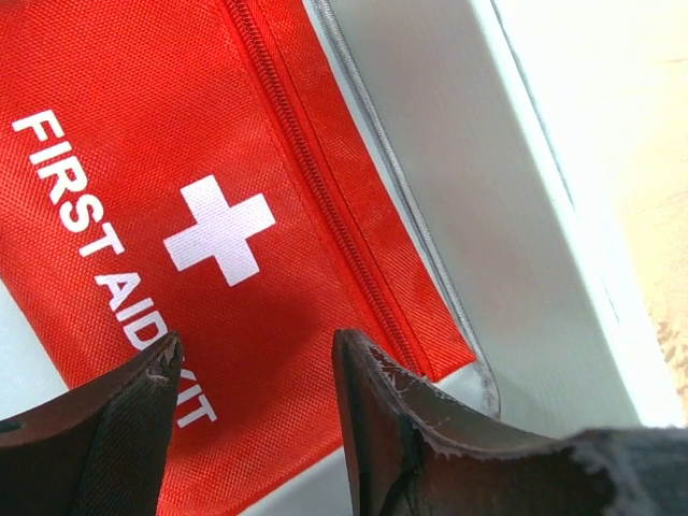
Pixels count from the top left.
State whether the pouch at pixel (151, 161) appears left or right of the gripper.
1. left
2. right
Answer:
1.
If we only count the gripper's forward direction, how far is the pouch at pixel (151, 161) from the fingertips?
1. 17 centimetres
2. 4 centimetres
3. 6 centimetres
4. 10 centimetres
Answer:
2.
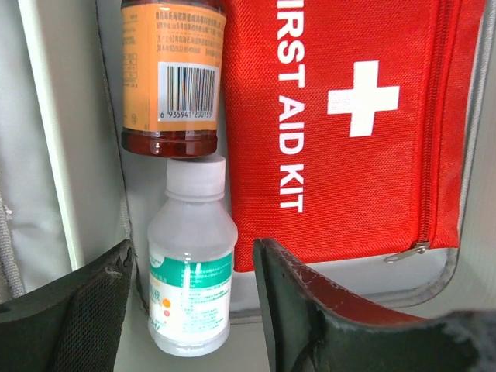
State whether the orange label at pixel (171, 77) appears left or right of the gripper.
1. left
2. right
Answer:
1.
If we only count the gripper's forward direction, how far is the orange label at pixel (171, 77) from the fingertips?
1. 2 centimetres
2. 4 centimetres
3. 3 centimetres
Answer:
2.
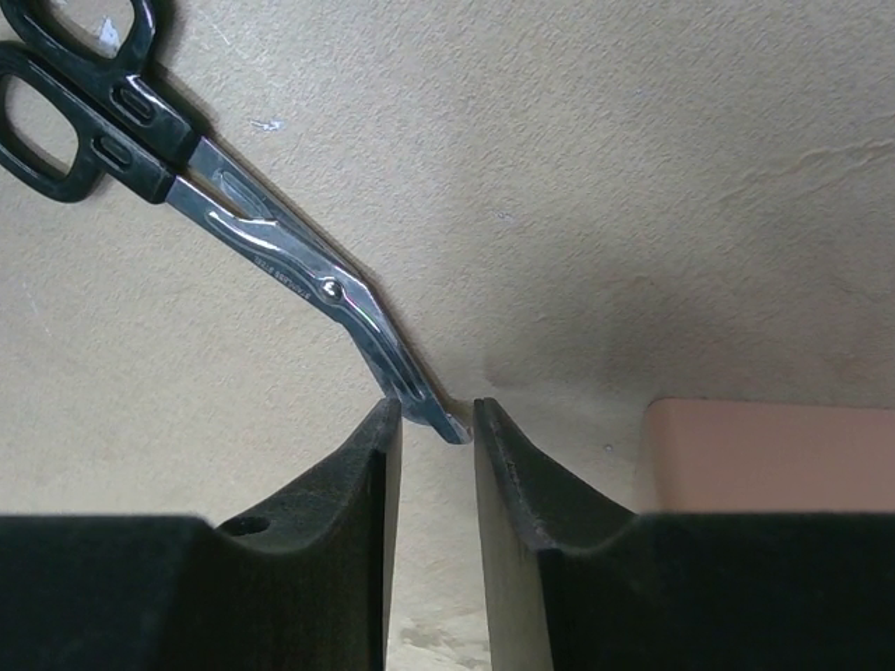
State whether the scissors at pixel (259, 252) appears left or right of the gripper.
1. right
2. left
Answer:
2.
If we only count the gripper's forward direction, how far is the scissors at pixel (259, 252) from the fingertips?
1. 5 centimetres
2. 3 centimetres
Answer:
2.
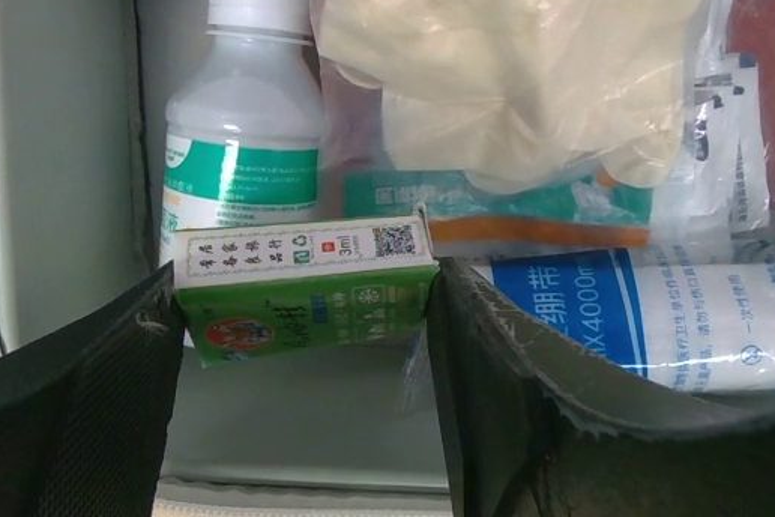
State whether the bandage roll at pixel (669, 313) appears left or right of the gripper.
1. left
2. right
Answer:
2.
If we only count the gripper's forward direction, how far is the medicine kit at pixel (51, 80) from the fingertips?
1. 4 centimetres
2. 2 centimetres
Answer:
1.
